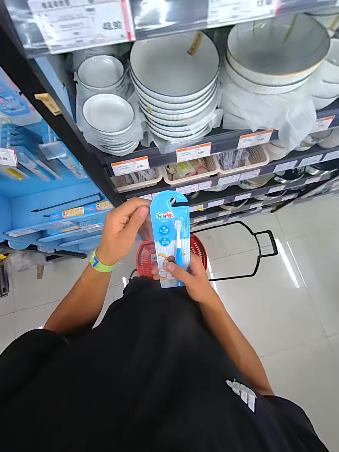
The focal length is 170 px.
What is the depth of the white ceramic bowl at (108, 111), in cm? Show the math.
Edge pixels: (82, 113), (134, 113)
True span ~ 11.4 cm
Apparent span = 134 - 82 = 52 px
Depth = focal length * true span / apparent span = 170 * 11.4 / 52 = 37.3 cm
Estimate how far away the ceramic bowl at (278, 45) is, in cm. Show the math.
Edge pixels: (227, 59), (330, 41)
True span ~ 23.0 cm
Apparent span = sqrt((330 - 227)**2 + (59 - 41)**2) = 105 px
Depth = focal length * true span / apparent span = 170 * 23.0 / 105 = 37.2 cm
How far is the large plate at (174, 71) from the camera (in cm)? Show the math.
Edge pixels: (130, 63), (219, 63)
True span ~ 18.3 cm
Apparent span = 219 - 130 = 89 px
Depth = focal length * true span / apparent span = 170 * 18.3 / 89 = 35.0 cm
